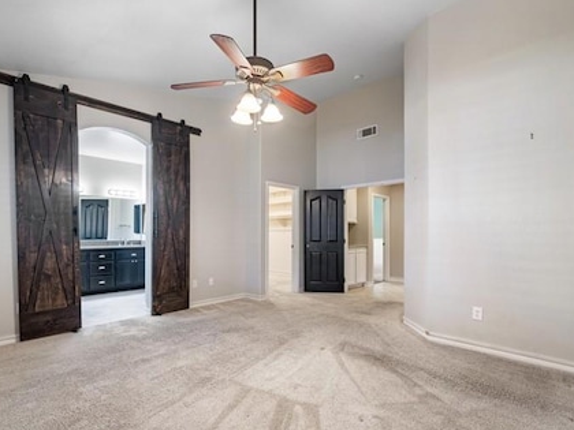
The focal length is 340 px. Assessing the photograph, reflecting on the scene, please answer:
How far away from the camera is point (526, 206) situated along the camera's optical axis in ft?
10.2

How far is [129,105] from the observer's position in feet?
14.7

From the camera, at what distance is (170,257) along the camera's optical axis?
15.6ft

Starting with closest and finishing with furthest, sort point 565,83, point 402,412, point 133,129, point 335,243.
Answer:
point 402,412
point 565,83
point 133,129
point 335,243

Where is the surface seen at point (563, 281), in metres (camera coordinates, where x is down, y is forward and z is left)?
(0.56, 2.92, -2.29)

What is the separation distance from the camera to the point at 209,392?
7.83 feet

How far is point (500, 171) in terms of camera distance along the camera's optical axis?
325 cm

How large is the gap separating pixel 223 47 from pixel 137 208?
5988 mm

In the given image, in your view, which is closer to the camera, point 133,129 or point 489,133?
point 489,133

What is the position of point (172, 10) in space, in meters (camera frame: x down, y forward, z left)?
(-1.87, 3.10, 1.05)

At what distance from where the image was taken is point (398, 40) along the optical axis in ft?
13.7

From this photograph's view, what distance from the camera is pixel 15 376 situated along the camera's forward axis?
2.62m

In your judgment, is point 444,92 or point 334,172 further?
point 334,172

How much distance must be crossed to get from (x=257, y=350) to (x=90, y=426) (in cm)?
157

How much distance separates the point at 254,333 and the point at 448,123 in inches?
120

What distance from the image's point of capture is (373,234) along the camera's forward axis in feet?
25.3

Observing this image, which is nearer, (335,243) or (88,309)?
(88,309)

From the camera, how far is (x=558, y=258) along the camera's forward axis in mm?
2947

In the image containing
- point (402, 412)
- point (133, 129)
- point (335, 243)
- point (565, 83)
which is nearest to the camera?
point (402, 412)

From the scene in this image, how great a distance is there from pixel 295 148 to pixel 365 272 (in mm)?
3000

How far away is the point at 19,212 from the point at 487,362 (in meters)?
4.80

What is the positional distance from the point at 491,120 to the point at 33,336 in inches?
203

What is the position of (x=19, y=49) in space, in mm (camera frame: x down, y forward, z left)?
(-1626, 3265, 2639)
